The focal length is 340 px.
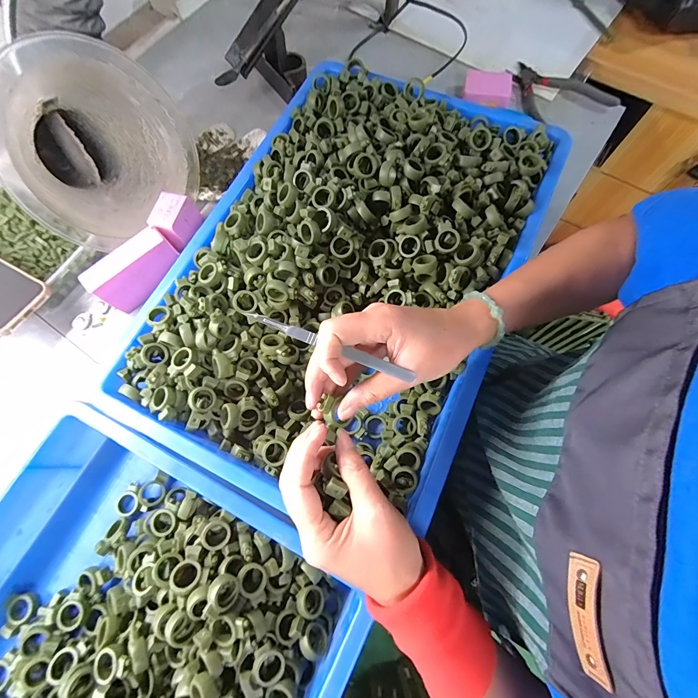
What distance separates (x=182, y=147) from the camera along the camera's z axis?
1.539 feet

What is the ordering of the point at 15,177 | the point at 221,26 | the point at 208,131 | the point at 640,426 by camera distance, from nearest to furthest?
the point at 640,426
the point at 15,177
the point at 208,131
the point at 221,26

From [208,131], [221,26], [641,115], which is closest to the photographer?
[208,131]

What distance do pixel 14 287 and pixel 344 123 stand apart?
470mm

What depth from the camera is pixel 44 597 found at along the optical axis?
356 mm

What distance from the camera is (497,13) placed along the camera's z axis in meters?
0.63

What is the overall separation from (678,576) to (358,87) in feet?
1.93

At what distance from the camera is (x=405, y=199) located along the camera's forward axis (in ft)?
1.30

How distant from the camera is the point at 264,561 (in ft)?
1.07

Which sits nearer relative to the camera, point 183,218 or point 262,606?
point 262,606

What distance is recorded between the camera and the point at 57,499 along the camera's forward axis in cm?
38.1

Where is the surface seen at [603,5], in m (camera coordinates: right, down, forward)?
(0.479, -0.645, 0.630)

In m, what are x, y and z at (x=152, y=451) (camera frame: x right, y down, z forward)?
(-0.195, 0.101, 0.332)

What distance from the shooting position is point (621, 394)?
0.21 meters

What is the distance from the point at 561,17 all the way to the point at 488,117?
40.4cm

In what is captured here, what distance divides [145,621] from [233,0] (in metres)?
1.06

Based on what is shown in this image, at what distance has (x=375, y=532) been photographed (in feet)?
0.76

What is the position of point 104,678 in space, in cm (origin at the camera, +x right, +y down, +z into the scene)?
(-22.1, 29.8, 30.4)

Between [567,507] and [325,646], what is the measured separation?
263 mm

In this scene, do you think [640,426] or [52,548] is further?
[52,548]

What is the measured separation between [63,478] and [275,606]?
0.910 ft

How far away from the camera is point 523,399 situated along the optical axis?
0.36 meters
